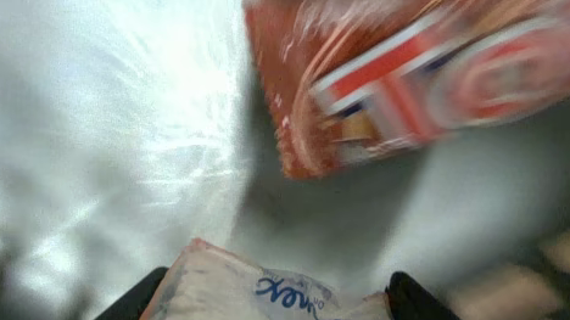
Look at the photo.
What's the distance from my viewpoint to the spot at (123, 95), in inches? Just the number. 5.5
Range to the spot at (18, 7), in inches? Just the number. 4.9
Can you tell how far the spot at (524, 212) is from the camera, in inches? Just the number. 6.1
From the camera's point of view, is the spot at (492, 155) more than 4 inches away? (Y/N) Y
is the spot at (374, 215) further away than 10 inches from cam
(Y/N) N
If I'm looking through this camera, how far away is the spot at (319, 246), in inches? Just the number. 6.5
